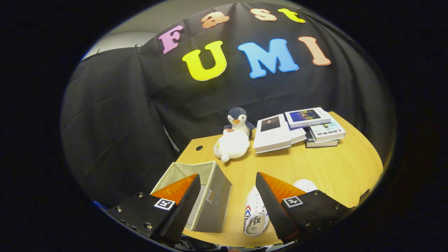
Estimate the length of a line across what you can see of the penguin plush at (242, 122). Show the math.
Physical span ≈ 16.1 cm
Edge pixels: (227, 116), (255, 127)
Span in the image = √((255 - 227)² + (127 - 116)²) = 30 px
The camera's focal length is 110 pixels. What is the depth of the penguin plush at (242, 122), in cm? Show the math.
Distance from the camera = focal length · physical span / span in the image = 110 · 16.1 / 30 = 59.0 cm
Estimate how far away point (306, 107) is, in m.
0.664
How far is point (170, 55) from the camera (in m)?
0.657
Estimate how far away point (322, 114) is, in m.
0.447
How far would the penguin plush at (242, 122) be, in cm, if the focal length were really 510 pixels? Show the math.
Distance from the camera = focal length · physical span / span in the image = 510 · 16.1 / 30 = 273.7 cm
